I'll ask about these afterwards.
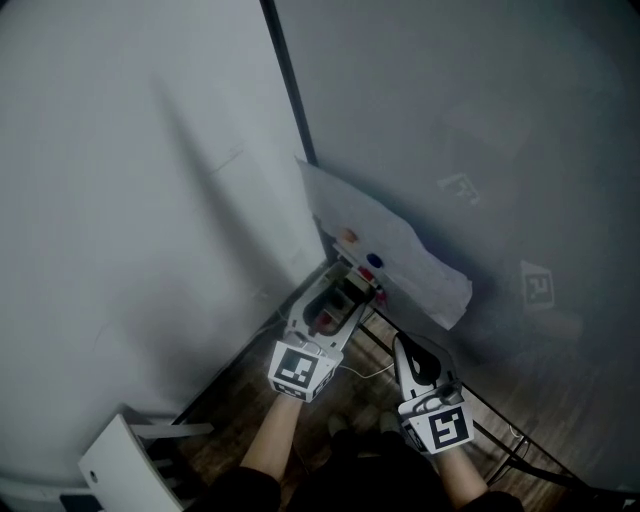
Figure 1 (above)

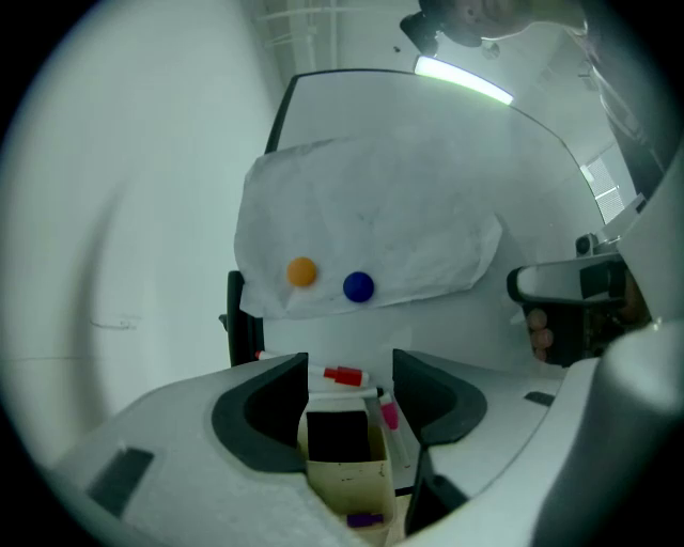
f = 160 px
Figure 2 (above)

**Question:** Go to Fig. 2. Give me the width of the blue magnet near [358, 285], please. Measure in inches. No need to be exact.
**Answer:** Just about 1in.

